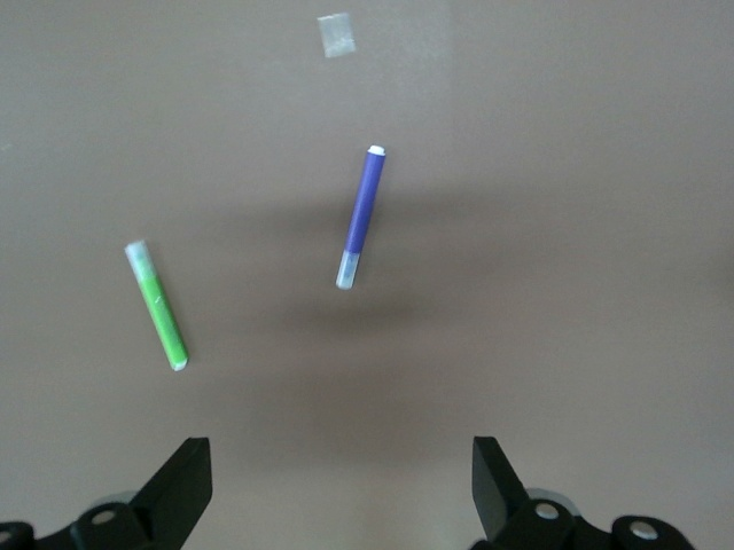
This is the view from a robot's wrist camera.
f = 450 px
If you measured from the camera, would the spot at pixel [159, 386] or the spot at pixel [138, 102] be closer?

the spot at pixel [138, 102]

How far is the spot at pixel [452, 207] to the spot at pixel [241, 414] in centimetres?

30.7 cm

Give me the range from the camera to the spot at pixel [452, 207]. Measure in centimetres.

40.2 cm

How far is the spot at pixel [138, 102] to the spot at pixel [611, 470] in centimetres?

60.7 cm

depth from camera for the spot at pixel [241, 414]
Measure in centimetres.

47.6 cm

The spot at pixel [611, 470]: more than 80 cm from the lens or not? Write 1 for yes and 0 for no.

0

